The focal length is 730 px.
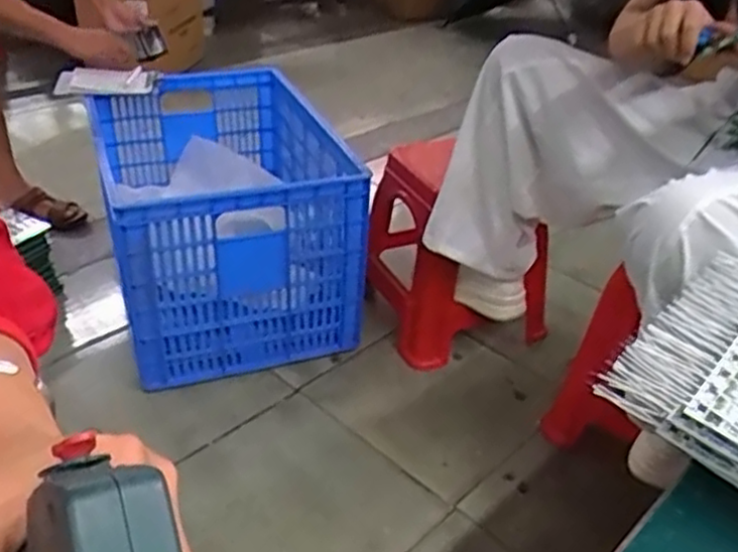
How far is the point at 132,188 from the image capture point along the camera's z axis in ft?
5.920

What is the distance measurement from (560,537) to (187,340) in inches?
32.13

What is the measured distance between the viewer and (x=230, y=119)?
1.859m

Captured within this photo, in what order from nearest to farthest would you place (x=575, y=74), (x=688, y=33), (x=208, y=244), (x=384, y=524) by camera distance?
(x=688, y=33) → (x=575, y=74) → (x=384, y=524) → (x=208, y=244)

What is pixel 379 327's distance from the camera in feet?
5.213

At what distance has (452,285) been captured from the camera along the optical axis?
4.943 ft

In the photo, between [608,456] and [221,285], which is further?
[221,285]

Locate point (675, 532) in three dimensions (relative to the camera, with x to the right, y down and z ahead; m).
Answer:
(0.150, 0.126, 0.356)

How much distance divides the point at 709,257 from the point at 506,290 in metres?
0.549

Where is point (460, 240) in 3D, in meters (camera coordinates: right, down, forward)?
(0.169, -0.066, 1.345)

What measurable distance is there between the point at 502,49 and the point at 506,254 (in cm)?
38.3

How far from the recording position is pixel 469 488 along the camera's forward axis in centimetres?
127.8

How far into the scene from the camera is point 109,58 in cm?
170.3

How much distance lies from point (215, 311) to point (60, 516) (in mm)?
1255

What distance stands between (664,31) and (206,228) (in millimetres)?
788

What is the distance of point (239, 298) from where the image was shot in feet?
4.715

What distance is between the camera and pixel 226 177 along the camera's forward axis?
1812mm

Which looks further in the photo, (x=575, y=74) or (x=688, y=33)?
(x=575, y=74)

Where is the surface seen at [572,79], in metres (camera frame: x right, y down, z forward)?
(0.295, -0.286, 1.055)

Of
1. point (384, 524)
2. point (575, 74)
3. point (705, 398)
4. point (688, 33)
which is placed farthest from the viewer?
point (384, 524)

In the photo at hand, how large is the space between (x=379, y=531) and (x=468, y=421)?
1.187 feet

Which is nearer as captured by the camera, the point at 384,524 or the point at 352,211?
the point at 384,524

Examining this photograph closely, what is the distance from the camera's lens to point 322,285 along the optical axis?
1.472 meters
